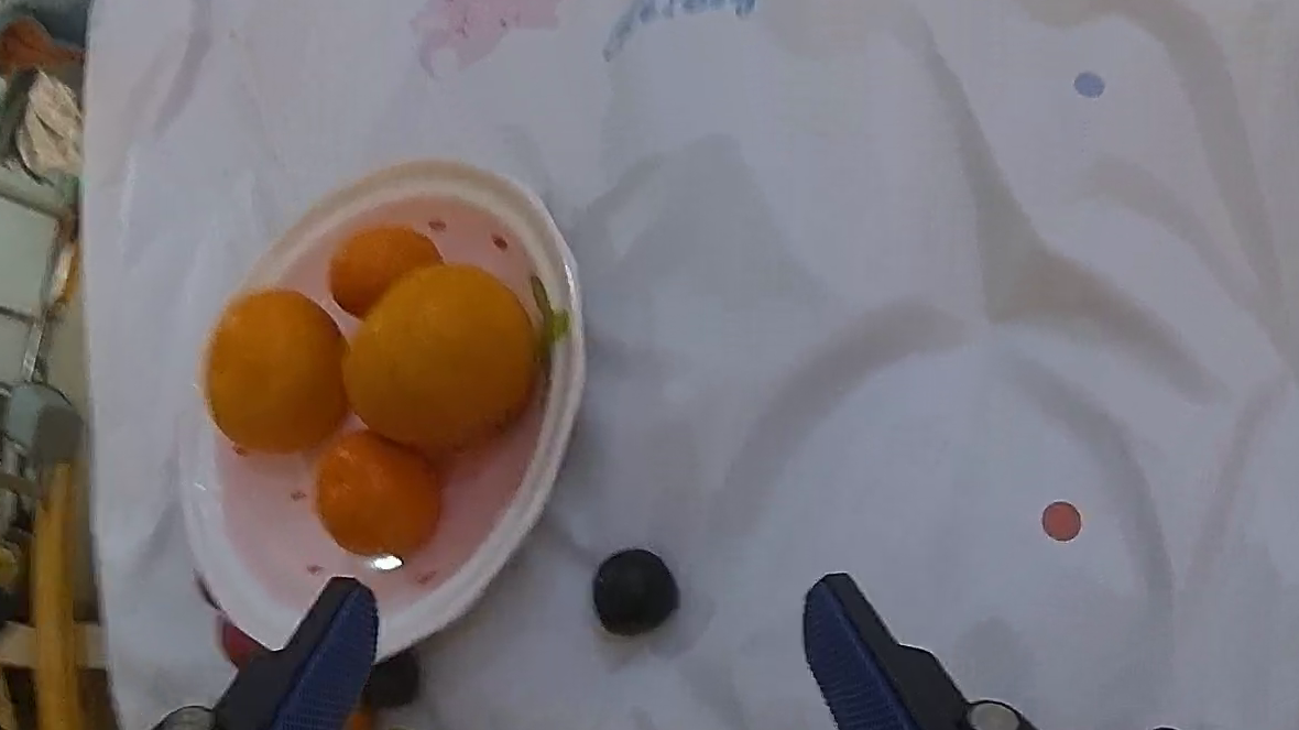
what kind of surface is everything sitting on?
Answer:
it's a table-like surface covered with a wrinkled white cloth or sheet that has a few coloured dots and prints on it.
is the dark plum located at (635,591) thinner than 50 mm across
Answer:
yes
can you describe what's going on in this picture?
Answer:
an oval white and pink dish holds four round orange fruits, two bigger and two smaller. a small dark round object sits on the white covering near the dish, and more items peek out by the dish's lower edge. two gripper fingers reach in from the bottom, and there's some clutter along the left side.
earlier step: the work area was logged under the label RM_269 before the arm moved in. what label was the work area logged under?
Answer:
it was logged under RM_269.
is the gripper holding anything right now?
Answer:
no, its fingers are wide open and there's nothing gripped between them.
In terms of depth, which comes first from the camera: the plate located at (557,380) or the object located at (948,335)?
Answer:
the object located at (948,335)
